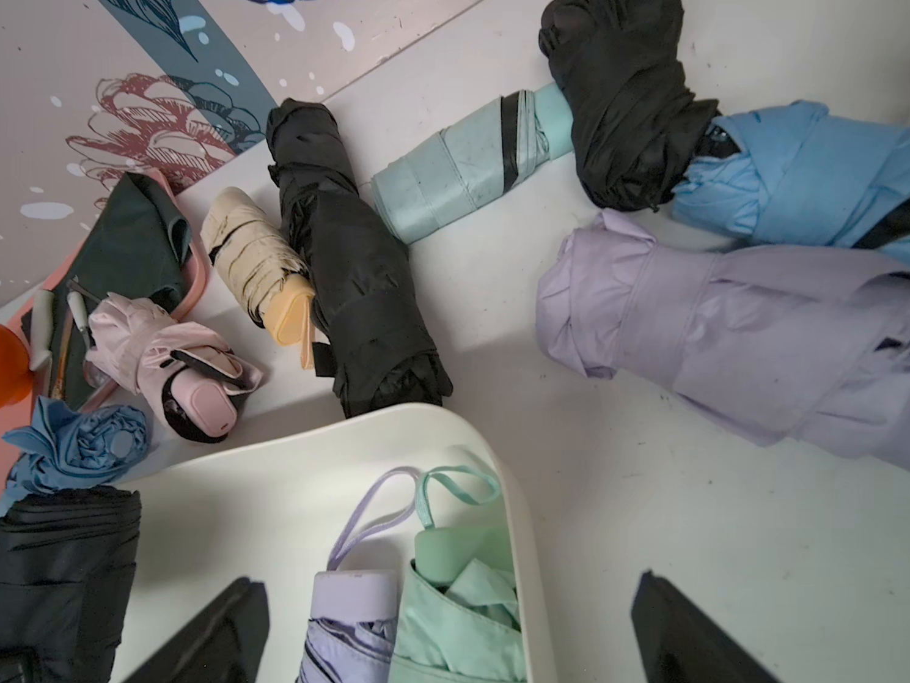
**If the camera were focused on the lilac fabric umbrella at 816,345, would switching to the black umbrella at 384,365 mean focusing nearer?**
no

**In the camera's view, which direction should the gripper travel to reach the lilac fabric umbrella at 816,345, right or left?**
right

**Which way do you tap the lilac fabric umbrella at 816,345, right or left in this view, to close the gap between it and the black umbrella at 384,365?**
left

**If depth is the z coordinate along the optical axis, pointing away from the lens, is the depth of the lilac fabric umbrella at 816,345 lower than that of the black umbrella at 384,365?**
yes

